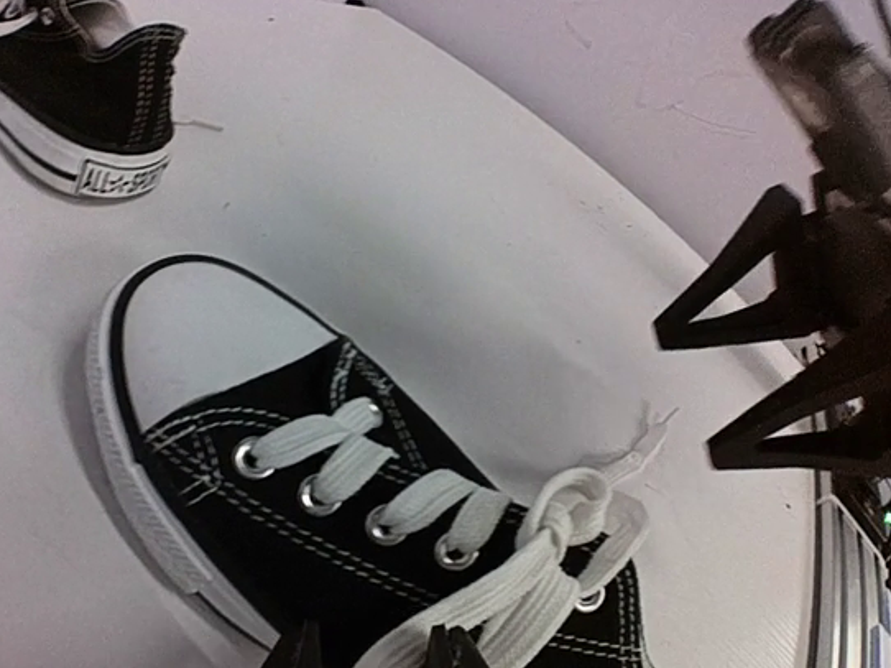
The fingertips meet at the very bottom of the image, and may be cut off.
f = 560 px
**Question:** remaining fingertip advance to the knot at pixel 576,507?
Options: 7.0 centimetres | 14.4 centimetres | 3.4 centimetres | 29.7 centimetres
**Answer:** 3.4 centimetres

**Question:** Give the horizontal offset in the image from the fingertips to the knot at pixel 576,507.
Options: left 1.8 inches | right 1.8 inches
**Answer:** right 1.8 inches

